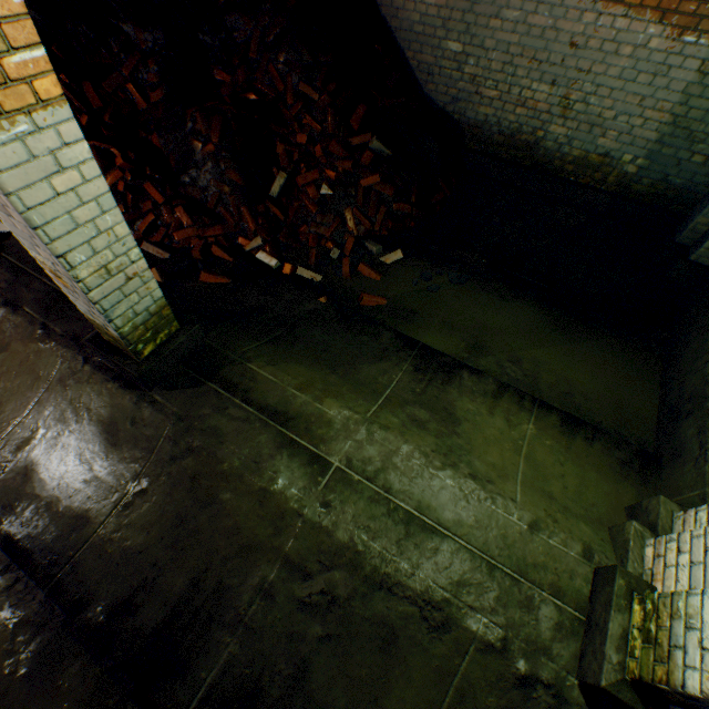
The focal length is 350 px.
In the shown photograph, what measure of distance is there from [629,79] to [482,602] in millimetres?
5247

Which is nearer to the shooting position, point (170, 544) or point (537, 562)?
point (537, 562)

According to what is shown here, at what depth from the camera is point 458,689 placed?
2.06 meters

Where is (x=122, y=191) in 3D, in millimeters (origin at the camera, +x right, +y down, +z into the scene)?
(-2688, -1892, 4105)

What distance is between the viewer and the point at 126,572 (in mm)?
2447

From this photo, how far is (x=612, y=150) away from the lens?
4.30m

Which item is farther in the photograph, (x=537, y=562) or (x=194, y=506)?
(x=194, y=506)

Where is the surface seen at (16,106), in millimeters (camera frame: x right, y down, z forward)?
(-1451, -1061, 1520)

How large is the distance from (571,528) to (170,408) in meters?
3.10

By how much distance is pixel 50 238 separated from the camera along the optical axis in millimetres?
1866

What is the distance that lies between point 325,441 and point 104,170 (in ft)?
13.3

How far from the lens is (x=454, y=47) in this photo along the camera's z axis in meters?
4.40

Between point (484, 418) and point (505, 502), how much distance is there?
0.87 m

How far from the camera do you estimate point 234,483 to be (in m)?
2.55

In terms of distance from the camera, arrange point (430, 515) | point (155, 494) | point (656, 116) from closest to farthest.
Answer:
point (430, 515)
point (155, 494)
point (656, 116)

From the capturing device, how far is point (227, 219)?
177 inches

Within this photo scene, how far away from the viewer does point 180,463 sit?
105 inches

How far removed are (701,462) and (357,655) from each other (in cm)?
286

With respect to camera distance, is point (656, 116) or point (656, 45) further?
point (656, 116)

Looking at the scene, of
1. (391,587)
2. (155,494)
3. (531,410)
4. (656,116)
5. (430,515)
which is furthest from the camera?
(656,116)

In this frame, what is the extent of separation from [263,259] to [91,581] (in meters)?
3.51

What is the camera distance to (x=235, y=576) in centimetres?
241

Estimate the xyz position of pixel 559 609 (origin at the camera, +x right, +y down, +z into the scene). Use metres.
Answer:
(1.26, 1.56, 2.17)
